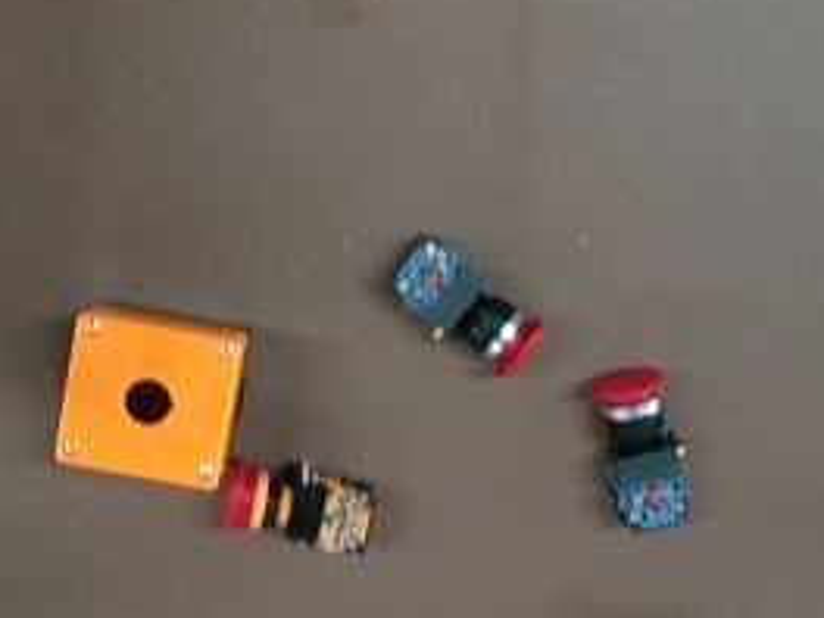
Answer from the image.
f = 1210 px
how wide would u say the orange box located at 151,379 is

About 3.1 in

